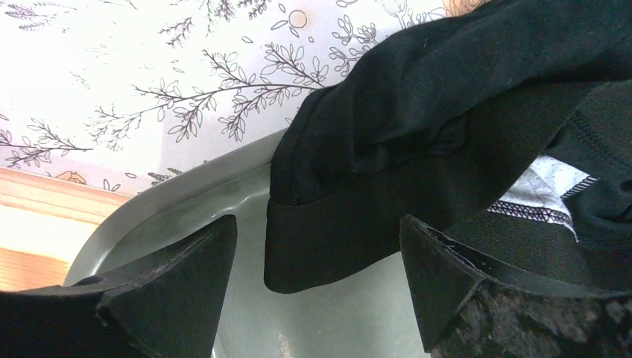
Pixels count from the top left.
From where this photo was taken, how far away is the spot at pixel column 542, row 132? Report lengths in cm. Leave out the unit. 12.1
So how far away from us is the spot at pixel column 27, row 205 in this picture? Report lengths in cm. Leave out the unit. 15.4
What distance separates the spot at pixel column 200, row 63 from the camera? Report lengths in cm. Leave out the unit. 16.0
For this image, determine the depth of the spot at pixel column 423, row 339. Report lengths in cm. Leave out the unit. 11.6
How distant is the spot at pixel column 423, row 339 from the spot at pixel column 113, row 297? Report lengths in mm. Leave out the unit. 101
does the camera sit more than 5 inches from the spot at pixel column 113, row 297 nope
